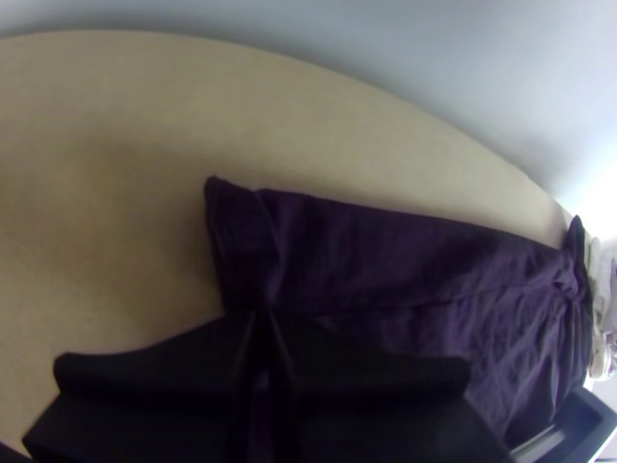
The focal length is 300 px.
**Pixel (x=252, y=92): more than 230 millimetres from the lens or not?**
No

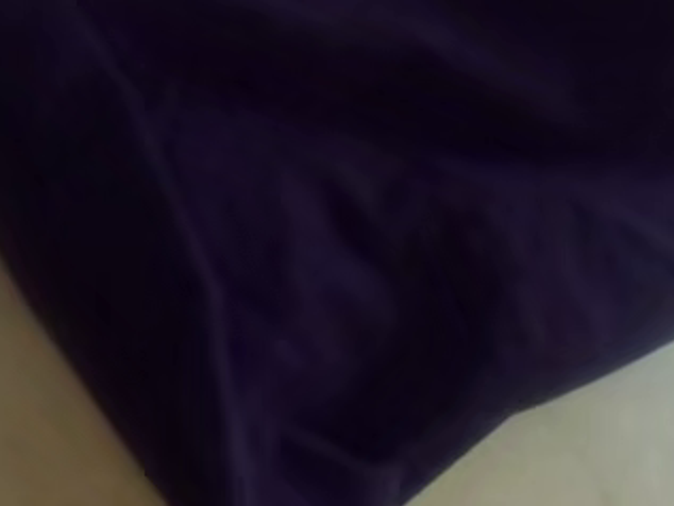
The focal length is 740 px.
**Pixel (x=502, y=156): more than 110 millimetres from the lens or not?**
Yes

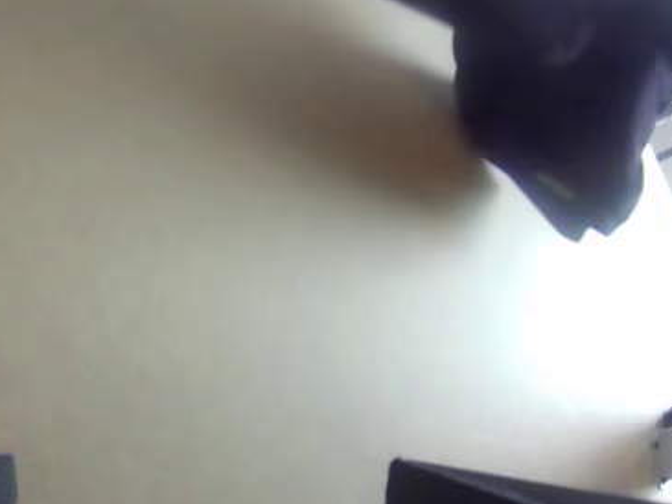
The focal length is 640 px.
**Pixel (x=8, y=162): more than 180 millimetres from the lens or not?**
Yes

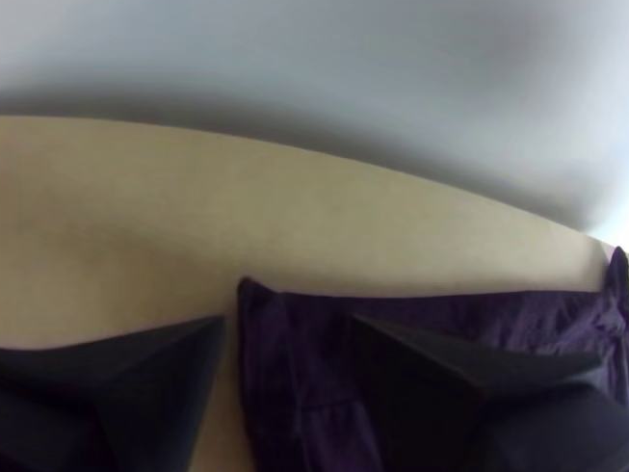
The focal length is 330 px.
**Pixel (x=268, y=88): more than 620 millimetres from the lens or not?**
No

